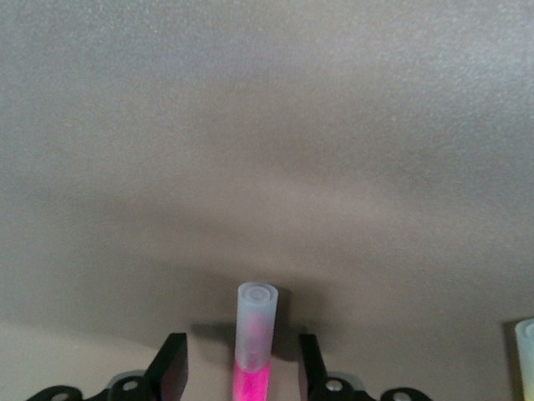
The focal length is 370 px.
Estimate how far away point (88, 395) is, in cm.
18.1
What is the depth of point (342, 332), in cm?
14.4
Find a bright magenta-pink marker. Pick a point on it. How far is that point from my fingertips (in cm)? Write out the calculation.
Where the fingertips would meet: at (241, 369), depth ~ 16.4 cm
Bright magenta-pink marker: at (256, 307), depth ~ 13.5 cm
Forward = object depth - fingertip depth = 13.5 - 16.4 = -2.9 cm
Right of the fingertips ~ 0.7 cm
Down from the fingertips ~ -3.4 cm
Straight-line distance = sqrt(forward**2 + right**2 + down**2) = sqrt((-2.9)**2 + 0.7**2 + (-3.4)**2) = 4.5 cm
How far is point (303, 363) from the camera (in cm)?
13.5
